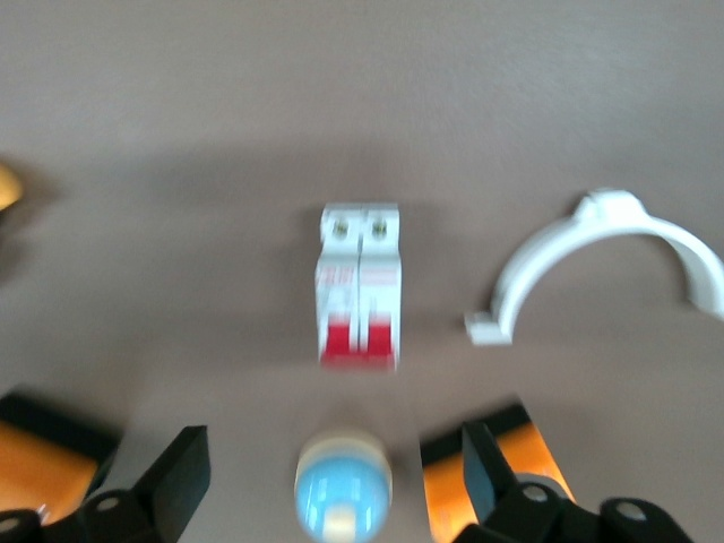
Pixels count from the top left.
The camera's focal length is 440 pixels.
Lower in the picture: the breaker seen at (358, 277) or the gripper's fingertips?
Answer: The gripper's fingertips are lower in the picture.
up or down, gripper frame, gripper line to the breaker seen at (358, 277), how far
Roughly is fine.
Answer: It's 2 inches up.
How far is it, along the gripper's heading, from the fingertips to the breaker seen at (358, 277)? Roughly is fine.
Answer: The breaker seen at (358, 277) is 1 inch ahead.
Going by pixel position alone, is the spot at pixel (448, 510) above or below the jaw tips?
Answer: In the photo, the spot at pixel (448, 510) is below the jaw tips.
